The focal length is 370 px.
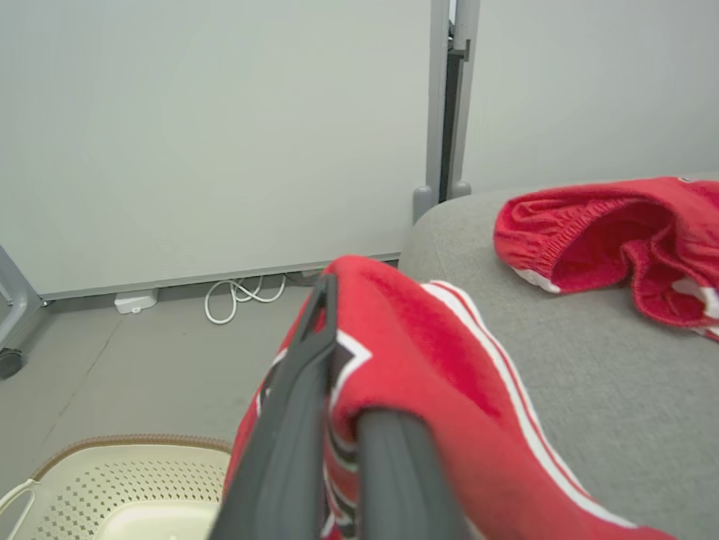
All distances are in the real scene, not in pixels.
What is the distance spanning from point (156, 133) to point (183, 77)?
11.8 cm

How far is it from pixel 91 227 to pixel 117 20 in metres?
0.412

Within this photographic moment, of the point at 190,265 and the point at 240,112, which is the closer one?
the point at 240,112

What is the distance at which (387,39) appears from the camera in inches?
23.33

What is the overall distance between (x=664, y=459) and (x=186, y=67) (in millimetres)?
743

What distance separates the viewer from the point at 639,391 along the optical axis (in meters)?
0.234

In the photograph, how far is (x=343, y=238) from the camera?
2.687 feet

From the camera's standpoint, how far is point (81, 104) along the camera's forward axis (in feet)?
1.969

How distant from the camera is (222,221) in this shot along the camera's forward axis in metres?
0.766

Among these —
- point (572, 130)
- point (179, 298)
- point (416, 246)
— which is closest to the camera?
point (416, 246)

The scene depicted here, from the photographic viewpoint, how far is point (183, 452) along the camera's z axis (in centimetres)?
45.4

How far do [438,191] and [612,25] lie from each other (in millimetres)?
396

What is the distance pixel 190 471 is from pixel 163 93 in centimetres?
59.9

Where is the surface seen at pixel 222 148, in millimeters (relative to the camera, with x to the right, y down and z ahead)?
(-258, -229, 672)

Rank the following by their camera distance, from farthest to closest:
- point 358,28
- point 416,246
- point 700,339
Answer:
point 358,28
point 416,246
point 700,339

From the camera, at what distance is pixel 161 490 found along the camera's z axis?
49.7 cm

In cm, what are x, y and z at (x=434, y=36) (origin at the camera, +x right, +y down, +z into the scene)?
(12.4, -38.6, 59.7)

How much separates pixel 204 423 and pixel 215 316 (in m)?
0.275

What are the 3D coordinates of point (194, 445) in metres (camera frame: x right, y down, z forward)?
(-0.204, 0.217, 0.439)

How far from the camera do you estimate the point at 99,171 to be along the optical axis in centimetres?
67.4

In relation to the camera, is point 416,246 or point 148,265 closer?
point 416,246

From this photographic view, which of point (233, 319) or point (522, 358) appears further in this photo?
point (233, 319)

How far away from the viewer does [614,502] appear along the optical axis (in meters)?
0.195
